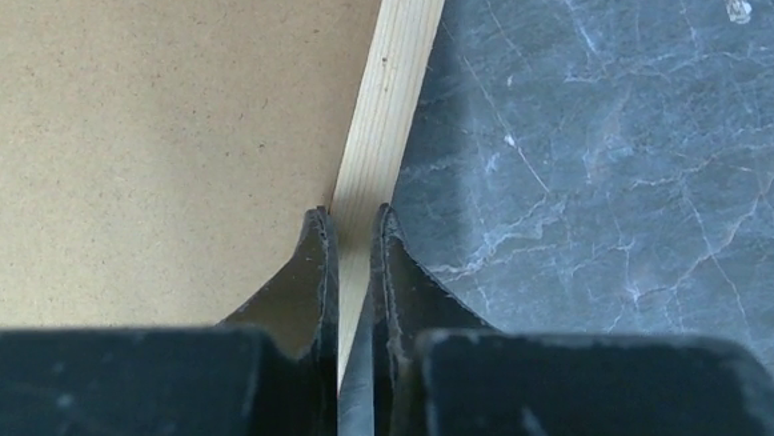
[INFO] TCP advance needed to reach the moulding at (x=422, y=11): 3.9 centimeters
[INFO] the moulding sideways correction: 1.6 centimeters right
